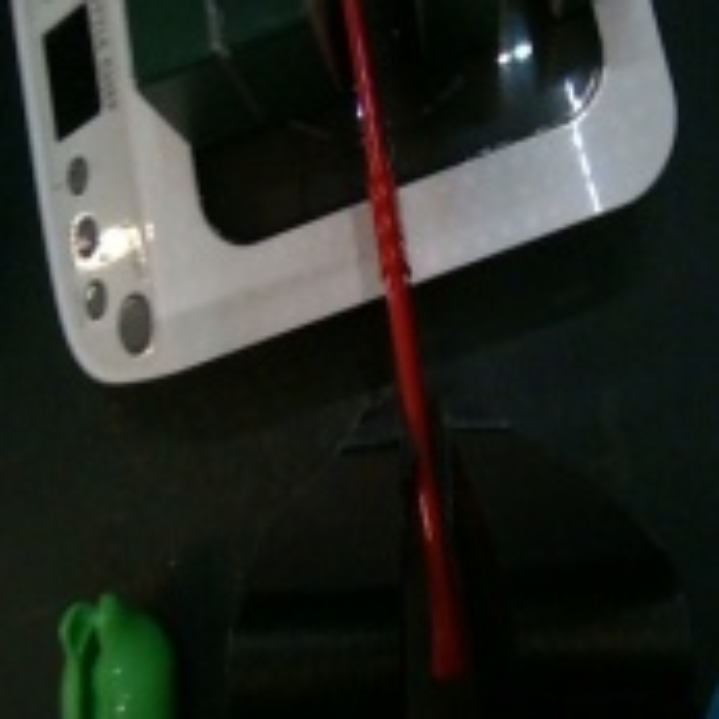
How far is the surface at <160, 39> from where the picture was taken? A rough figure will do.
The estimated depth of the surface at <160, 39> from the camera is 148mm.
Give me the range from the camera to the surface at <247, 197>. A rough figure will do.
From the viewpoint of this photo, the surface at <247, 197> is 182mm away.
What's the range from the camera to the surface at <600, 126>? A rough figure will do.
The surface at <600, 126> has a depth from the camera of 160mm.
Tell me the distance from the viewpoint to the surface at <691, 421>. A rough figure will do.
From the lens, the surface at <691, 421> is about 181mm away.
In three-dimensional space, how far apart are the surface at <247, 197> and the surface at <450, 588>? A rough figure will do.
The straight-line distance between the surface at <247, 197> and the surface at <450, 588> is 100mm.
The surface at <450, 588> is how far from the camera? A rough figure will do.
The estimated depth of the surface at <450, 588> from the camera is 123mm.
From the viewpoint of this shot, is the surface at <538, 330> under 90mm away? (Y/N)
N.
